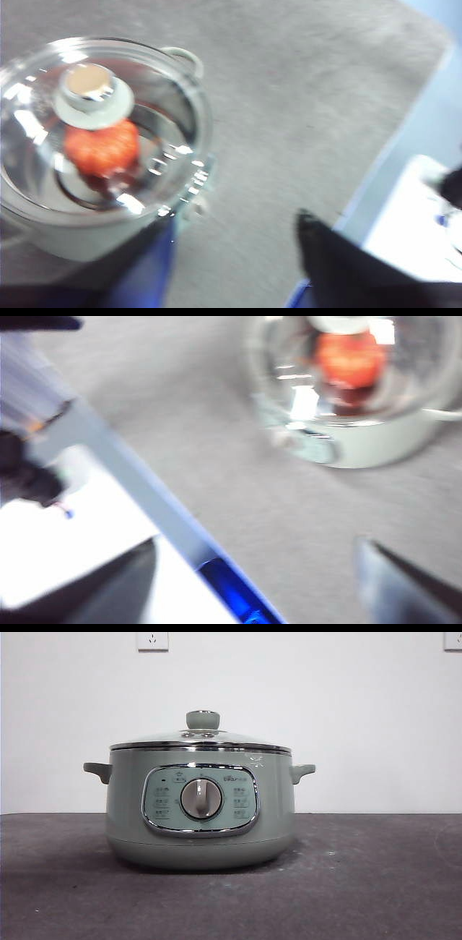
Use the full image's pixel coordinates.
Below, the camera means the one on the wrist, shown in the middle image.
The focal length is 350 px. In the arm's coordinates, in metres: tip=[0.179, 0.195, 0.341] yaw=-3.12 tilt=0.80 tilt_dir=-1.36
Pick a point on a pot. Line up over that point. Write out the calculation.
Pot: at (378, 438)
Spot straight below the gripper: (305, 603)
Gap right in the image: about 0.089 m
Gap up in the image: about 0.156 m
Image right, in the arm's axes = (cos(yaw), sin(yaw)) = (cos(-3.12), sin(-3.12)) = (-1.000, -0.022)
Image up, in the arm's axes = (-sin(yaw), cos(yaw)) = (0.022, -1.000)
Move = gap right * image right + gap up * image up = 0.089 * (-1.000, -0.022) + 0.156 * (0.022, -1.000) = (-0.086, -0.158) m
Target = tip + move = (0.179, 0.195) + (-0.086, -0.158) = (0.093, 0.037) m
Distance to move = sqrt((-0.086)^2 + (-0.158)^2) = 0.180 m
Lined up already (within 0.02 m)? 0.180 >= 0.02, so no
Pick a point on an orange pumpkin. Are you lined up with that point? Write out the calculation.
Orange pumpkin: at (348, 357)
Spot straight below the gripper: (305, 603)
Gap right in the image: about 0.068 m
Gap up in the image: about 0.261 m
Image right, in the arm's axes = (cos(yaw), sin(yaw)) = (cos(-3.12), sin(-3.12)) = (-1.000, -0.022)
Image up, in the arm's axes = (-sin(yaw), cos(yaw)) = (0.022, -1.000)
Move = gap right * image right + gap up * image up = 0.068 * (-1.000, -0.022) + 0.261 * (0.022, -1.000) = (-0.062, -0.262) m
Target = tip + move = (0.179, 0.195) + (-0.062, -0.262) = (0.117, -0.067) m
Distance to move = sqrt((-0.062)^2 + (-0.262)^2) = 0.269 m
Lined up (within 0.02 m)? 0.269 >= 0.02, so no
